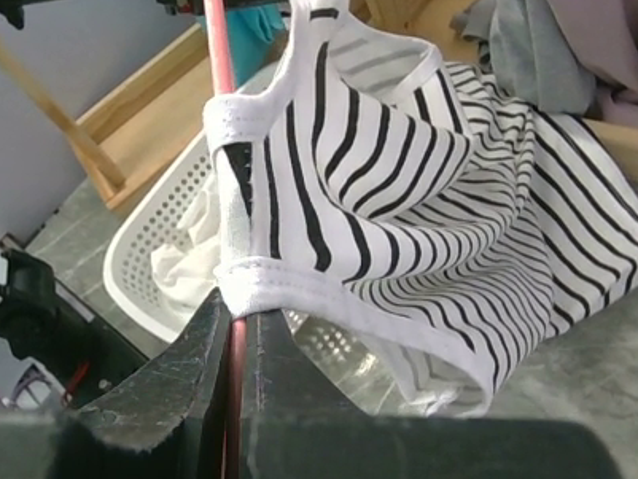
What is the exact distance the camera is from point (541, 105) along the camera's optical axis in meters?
0.57

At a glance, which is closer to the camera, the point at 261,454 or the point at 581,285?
the point at 261,454

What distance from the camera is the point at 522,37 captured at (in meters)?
0.54

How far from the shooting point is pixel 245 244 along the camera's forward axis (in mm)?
130

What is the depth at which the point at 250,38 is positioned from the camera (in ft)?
2.39

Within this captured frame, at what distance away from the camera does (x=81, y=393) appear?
2.192ft

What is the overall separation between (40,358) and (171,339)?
0.608 feet

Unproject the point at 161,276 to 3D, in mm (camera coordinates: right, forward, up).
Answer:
(-174, 681, -40)

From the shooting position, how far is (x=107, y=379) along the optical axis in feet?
2.18

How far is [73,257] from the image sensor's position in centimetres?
82.0

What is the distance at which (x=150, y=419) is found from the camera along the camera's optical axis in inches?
2.85

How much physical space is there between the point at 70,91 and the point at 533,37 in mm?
672

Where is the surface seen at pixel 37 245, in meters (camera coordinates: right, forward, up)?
(-0.404, 0.867, -0.009)

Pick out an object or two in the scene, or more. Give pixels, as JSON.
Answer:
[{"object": "pink wire hanger", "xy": [210, 21]}]

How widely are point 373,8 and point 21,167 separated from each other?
550mm

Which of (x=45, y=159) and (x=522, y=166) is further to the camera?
(x=45, y=159)

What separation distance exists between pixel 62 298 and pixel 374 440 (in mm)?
735

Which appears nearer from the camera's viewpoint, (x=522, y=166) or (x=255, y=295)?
(x=255, y=295)
